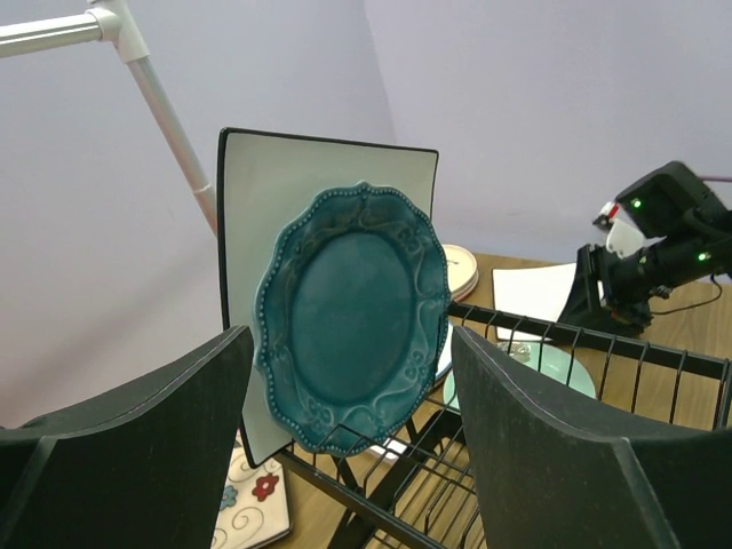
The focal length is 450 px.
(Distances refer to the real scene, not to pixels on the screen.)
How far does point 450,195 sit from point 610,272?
50.9 centimetres

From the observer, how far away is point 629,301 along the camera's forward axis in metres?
0.537

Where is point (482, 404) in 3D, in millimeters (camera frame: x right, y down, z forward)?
(28, 31, 111)

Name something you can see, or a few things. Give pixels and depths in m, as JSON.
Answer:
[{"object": "dark teal plate", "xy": [355, 315], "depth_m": 0.341}, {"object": "square white plate", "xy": [269, 183], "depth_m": 0.281}]

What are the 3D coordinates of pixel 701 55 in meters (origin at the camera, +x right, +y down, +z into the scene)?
(0.474, -0.320, 0.631)

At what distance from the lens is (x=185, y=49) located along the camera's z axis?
0.631 meters

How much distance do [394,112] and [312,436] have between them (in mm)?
828

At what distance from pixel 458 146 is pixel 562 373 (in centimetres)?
52.0

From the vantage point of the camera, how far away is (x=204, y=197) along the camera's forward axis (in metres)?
0.478

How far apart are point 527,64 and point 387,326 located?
0.627 m

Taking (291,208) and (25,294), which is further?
(25,294)

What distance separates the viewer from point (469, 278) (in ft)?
2.798

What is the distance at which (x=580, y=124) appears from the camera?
76.9 centimetres

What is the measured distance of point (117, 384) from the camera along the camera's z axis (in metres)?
0.636

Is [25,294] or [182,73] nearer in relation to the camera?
[25,294]

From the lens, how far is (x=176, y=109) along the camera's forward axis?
635 mm

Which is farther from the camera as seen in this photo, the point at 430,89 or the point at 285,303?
the point at 430,89

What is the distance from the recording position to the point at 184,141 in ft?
1.481
